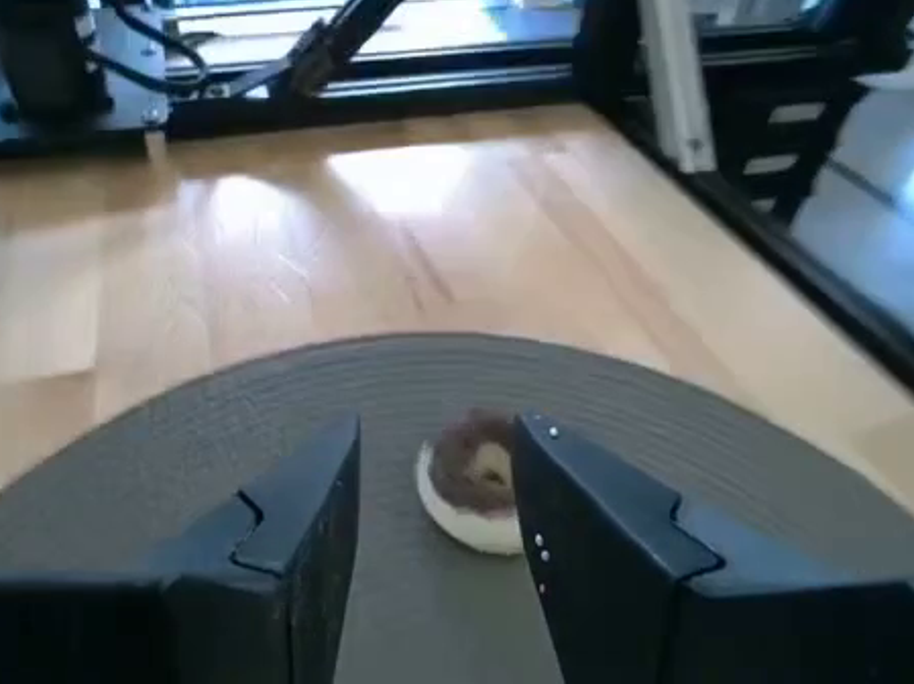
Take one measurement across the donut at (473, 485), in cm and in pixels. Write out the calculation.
Actual span ≈ 4.0 cm
Edge pixels: (461, 423), (471, 547)
Span in the image = √((471 − 461)² + (547 − 423)²) = 124 px
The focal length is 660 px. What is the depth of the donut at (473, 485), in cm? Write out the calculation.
Distance from the camera = focal length × actual span / span in the image = 660 × 4.0 / 124 = 21.3 cm
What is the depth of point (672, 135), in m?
0.401
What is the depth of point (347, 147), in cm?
40.5
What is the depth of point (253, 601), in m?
0.044
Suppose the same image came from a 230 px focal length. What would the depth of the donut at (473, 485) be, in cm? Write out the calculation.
Distance from the camera = focal length × actual span / span in the image = 230 × 4.0 / 124 = 7.4 cm
